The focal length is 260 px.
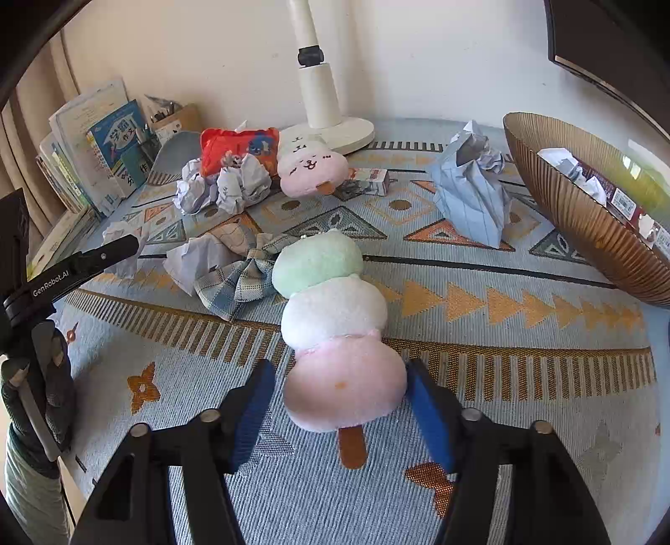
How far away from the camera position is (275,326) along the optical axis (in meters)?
0.153

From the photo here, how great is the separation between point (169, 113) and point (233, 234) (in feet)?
1.330

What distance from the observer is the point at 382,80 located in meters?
0.292

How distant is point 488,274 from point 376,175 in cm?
12.4

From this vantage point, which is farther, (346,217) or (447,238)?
(346,217)

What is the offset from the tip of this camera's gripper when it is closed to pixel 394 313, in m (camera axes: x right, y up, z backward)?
(0.031, 0.027, -0.016)

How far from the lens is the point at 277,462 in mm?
106

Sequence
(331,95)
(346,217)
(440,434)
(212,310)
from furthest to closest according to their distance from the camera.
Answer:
1. (331,95)
2. (346,217)
3. (212,310)
4. (440,434)

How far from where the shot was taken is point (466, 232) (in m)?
0.162

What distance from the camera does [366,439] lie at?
0.352 ft

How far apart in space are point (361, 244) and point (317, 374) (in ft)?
0.362

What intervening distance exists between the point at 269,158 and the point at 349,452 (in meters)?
0.256

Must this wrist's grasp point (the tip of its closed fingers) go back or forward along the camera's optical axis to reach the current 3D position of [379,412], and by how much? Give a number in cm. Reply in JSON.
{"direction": "back", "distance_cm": 3.3}

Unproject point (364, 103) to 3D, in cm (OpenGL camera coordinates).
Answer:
(4.4, 31.4, -33.2)

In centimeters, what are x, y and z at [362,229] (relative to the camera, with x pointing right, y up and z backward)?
(1.9, 5.1, -19.2)

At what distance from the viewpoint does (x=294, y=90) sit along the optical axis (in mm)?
330

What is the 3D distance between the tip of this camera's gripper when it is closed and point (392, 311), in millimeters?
44

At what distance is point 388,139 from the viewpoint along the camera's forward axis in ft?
0.964

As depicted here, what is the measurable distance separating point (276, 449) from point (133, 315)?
183 millimetres

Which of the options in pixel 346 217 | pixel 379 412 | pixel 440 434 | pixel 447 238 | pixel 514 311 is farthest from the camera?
pixel 346 217

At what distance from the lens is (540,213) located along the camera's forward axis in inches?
7.00

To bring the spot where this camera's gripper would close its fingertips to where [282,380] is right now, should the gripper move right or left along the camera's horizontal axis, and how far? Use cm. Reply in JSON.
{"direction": "left", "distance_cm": 3.1}

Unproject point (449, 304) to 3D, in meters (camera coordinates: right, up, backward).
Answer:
(0.066, -0.005, -0.142)

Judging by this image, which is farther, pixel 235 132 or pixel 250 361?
pixel 235 132

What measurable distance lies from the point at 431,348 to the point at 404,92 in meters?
0.391

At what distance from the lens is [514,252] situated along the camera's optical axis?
0.514ft
